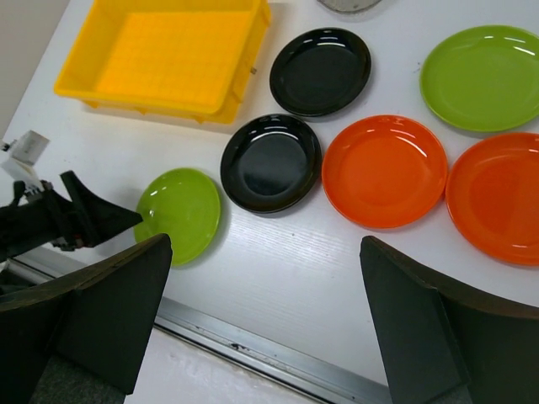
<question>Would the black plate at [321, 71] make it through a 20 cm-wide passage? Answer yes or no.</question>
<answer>Yes.</answer>
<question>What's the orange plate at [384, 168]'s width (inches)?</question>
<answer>About 5.9 in.</answer>
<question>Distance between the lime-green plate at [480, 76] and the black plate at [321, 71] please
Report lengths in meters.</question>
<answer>About 0.211 m.</answer>
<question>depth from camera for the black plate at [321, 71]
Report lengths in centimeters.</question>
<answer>About 49.4 cm.</answer>
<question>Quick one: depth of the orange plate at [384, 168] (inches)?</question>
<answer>About 16.8 in.</answer>
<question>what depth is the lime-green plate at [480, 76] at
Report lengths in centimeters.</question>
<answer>About 41.9 cm.</answer>
